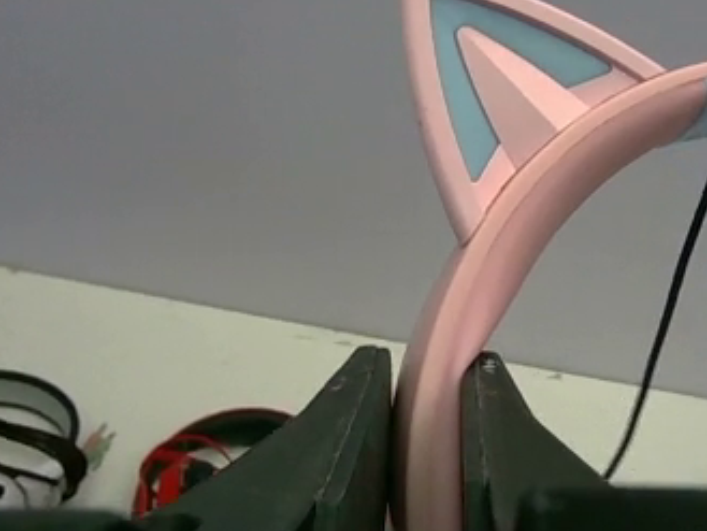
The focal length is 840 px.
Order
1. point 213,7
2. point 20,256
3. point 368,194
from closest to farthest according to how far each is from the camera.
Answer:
point 213,7, point 368,194, point 20,256

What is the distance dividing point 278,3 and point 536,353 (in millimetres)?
441

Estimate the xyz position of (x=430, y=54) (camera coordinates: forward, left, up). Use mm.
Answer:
(146, -14, 37)

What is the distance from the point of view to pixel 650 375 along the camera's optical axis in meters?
0.851

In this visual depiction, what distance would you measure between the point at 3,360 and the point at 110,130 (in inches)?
8.70

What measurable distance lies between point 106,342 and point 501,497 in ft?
2.516

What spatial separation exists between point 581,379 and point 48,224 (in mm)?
555

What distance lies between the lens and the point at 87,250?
0.837 m

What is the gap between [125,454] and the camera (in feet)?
2.353

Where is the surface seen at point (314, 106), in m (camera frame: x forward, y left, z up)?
(0.723, 0.031, 0.135)

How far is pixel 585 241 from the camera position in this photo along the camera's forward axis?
2.573 feet

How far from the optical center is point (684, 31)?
2.134ft

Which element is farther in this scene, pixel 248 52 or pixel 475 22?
pixel 248 52

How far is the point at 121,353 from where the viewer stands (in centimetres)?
79.7

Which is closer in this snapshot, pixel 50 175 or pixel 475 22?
pixel 475 22

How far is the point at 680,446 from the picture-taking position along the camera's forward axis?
0.835 m

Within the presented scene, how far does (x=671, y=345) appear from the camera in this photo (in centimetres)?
85.4
